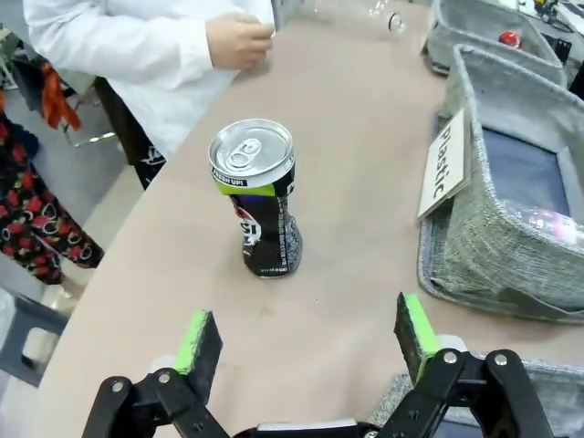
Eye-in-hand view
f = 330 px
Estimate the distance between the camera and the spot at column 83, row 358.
about 25.0 centimetres
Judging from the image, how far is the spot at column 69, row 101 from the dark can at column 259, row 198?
about 221.0 centimetres
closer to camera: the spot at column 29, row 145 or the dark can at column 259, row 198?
the dark can at column 259, row 198
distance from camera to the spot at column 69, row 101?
about 170.4 centimetres
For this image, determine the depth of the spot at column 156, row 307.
about 27.9 centimetres
